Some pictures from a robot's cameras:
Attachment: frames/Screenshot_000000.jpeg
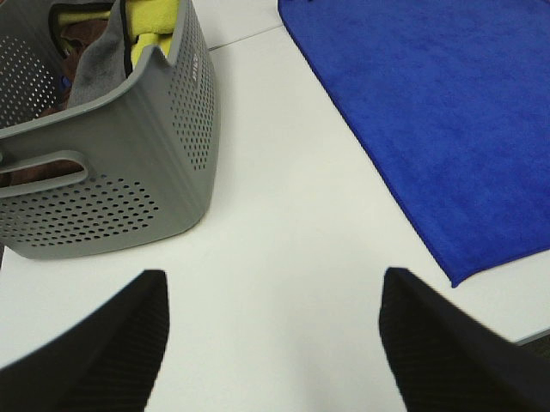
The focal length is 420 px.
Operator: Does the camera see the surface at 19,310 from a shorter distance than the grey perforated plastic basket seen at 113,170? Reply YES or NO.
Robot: NO
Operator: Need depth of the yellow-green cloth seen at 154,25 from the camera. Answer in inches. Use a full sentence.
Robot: The distance between the lens and the yellow-green cloth seen at 154,25 is 20 inches.
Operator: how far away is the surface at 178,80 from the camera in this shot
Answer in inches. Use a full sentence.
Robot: Along the camera's viewing axis, the surface at 178,80 is 16 inches out.
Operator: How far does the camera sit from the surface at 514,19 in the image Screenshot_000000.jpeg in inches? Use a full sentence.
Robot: From the lens, the surface at 514,19 in the image Screenshot_000000.jpeg is about 23 inches away.
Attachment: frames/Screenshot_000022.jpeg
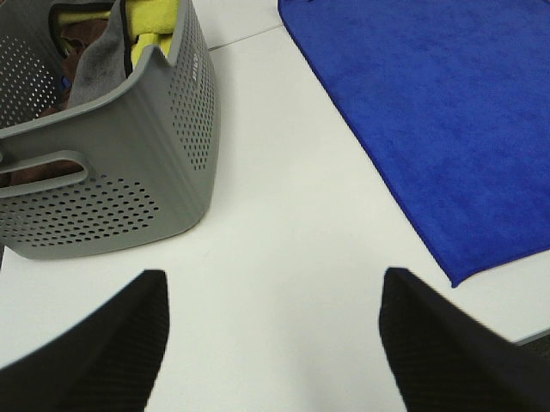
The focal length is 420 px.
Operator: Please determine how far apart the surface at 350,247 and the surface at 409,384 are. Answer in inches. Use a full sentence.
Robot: Measured in 3D, the distance from the surface at 350,247 to the surface at 409,384 is 12 inches.
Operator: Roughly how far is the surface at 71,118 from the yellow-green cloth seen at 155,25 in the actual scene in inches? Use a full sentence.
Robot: The distance from the surface at 71,118 to the yellow-green cloth seen at 155,25 is 9 inches.
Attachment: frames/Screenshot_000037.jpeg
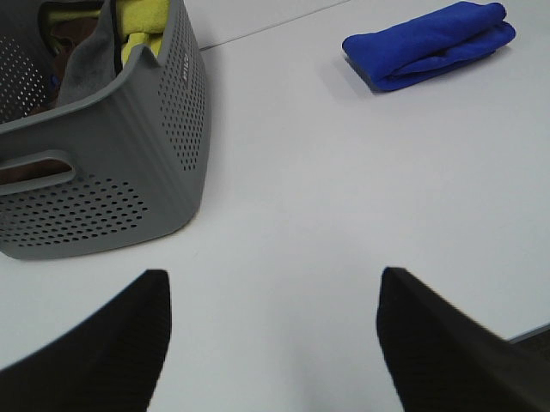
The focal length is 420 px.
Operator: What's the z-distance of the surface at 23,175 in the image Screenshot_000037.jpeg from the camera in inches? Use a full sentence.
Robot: The surface at 23,175 in the image Screenshot_000037.jpeg lies at roughly 14 inches from the camera.
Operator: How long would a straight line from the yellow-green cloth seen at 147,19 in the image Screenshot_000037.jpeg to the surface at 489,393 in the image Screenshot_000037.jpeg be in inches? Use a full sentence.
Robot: The distance separating the yellow-green cloth seen at 147,19 in the image Screenshot_000037.jpeg and the surface at 489,393 in the image Screenshot_000037.jpeg is roughly 21 inches.
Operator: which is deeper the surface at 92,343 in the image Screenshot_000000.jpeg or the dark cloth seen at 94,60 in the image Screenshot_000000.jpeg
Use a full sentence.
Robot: For the surface at 92,343 in the image Screenshot_000000.jpeg versus the dark cloth seen at 94,60 in the image Screenshot_000000.jpeg, the deeper object is the dark cloth seen at 94,60 in the image Screenshot_000000.jpeg.
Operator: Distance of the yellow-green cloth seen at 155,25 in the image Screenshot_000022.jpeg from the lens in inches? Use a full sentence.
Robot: Relative to the camera, the yellow-green cloth seen at 155,25 in the image Screenshot_000022.jpeg sits at a depth of 20 inches.
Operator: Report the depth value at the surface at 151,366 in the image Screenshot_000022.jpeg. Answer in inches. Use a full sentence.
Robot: The depth of the surface at 151,366 in the image Screenshot_000022.jpeg is 4 inches.
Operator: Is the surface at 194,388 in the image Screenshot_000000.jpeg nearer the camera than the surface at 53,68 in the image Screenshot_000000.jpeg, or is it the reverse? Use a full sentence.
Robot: When the surface at 194,388 in the image Screenshot_000000.jpeg and the surface at 53,68 in the image Screenshot_000000.jpeg are compared by distance to the camera, the closer is the surface at 194,388 in the image Screenshot_000000.jpeg.
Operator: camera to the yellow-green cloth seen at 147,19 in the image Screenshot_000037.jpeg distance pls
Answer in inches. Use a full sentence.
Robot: The yellow-green cloth seen at 147,19 in the image Screenshot_000037.jpeg lies at roughly 20 inches from the camera.
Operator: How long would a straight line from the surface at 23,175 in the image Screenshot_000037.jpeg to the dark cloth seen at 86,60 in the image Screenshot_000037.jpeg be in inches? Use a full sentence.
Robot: The surface at 23,175 in the image Screenshot_000037.jpeg and the dark cloth seen at 86,60 in the image Screenshot_000037.jpeg are 7 inches apart.
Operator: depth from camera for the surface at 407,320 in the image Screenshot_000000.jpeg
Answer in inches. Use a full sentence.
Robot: From where the picture was taken, the surface at 407,320 in the image Screenshot_000000.jpeg is about 4 inches away.
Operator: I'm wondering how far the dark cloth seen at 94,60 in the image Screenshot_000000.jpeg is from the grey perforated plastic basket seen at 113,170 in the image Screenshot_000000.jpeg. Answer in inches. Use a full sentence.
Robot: The real-world distance between the grey perforated plastic basket seen at 113,170 in the image Screenshot_000000.jpeg and the dark cloth seen at 94,60 in the image Screenshot_000000.jpeg is approximately 7 inches.
